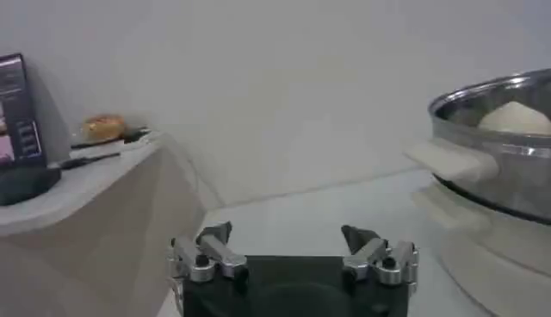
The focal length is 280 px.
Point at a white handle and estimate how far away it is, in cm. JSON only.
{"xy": [456, 162], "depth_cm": 25.7}
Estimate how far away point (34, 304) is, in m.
0.88
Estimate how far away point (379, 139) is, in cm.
65.2
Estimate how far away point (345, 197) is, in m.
0.63
